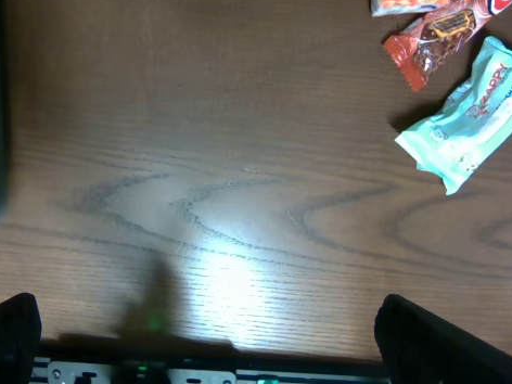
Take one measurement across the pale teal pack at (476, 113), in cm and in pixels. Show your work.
True size ≈ 5.7 cm
Endpoints: (453, 92), (505, 139)
Size in the image = √((505 - 453)² + (139 - 92)²) = 70 px
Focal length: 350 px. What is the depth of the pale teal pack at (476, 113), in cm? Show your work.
Depth = focal length · true size / size in the image = 350 · 5.7 / 70 = 28.5 cm
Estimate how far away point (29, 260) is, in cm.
37.2
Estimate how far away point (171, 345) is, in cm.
39.4
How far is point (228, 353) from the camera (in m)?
0.394
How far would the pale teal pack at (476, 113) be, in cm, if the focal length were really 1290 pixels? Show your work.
Depth = focal length · true size / size in the image = 1290 · 5.7 / 70 = 105.0 cm
